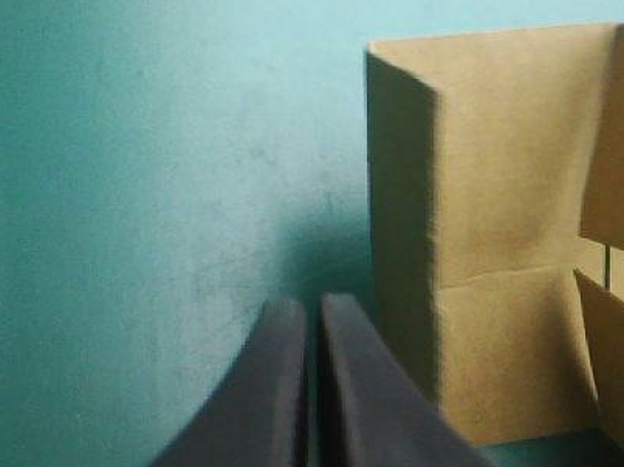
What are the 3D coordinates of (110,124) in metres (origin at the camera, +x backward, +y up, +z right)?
(-0.355, 0.051, -0.094)

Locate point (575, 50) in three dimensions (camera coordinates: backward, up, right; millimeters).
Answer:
(-286, 70, 100)

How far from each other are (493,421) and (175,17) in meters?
0.242

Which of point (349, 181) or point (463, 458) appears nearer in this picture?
point (463, 458)

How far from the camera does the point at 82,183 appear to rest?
1.132 feet

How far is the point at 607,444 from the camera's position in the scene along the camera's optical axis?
36.2 centimetres

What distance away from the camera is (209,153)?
0.361 metres

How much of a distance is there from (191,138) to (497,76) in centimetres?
15.0

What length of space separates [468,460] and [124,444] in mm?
269

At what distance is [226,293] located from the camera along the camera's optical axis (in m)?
0.346

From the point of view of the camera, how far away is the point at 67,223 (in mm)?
339

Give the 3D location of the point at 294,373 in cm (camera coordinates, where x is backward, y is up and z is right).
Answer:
(-9.5, -1.7, -0.2)

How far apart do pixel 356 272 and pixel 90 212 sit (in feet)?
0.407

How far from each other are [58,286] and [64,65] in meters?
0.106

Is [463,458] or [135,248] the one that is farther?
[135,248]

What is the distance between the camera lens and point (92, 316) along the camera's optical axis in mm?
332

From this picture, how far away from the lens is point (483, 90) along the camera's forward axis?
0.932 ft

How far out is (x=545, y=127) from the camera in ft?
0.977

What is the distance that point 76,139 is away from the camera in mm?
349

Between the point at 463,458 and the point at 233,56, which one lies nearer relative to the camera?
the point at 463,458

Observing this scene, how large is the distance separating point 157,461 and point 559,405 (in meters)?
0.307
